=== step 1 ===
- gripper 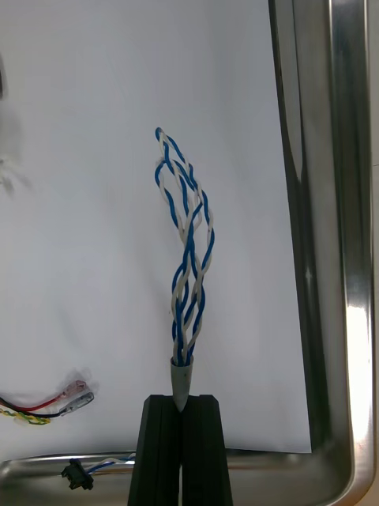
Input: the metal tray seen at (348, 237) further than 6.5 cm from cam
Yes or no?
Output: Yes.
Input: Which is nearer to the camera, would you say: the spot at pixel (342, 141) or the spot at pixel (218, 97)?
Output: The spot at pixel (342, 141).
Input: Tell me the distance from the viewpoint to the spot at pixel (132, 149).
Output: 13.7 cm.
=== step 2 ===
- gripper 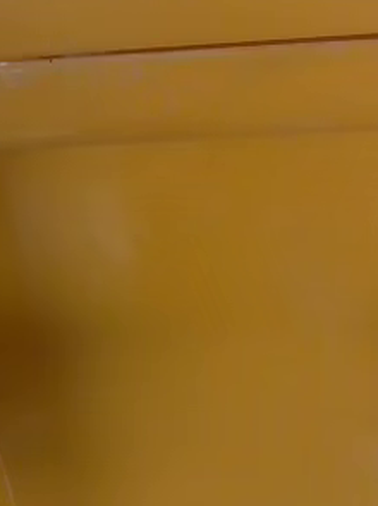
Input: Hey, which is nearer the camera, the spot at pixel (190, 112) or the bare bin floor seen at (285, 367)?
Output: The spot at pixel (190, 112).
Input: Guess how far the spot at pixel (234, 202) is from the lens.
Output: 19.0 cm.
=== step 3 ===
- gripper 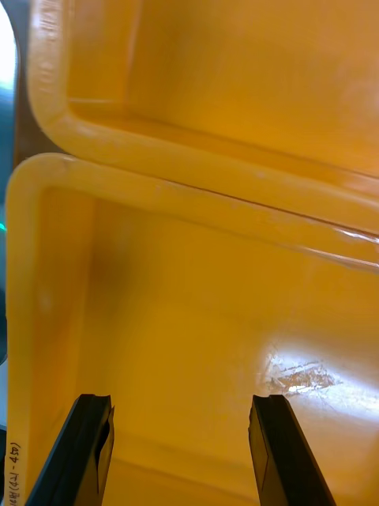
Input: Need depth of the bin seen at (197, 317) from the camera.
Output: 22.9 cm.
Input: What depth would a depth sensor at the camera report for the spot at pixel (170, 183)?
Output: 13.0 cm.
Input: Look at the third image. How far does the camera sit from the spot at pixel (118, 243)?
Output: 21.6 cm.
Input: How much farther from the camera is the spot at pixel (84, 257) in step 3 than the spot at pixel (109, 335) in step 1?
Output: 4.7 cm.
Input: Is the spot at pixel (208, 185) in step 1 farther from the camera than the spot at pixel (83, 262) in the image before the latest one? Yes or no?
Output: No.
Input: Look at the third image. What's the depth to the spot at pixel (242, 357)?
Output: 23.7 cm.
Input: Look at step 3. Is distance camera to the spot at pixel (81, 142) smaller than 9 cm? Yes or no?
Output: No.
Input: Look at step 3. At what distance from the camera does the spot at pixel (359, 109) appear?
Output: 16.8 cm.
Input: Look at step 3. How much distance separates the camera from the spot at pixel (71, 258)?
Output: 19.4 cm.
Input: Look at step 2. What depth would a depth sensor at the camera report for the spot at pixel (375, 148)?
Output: 17.8 cm.
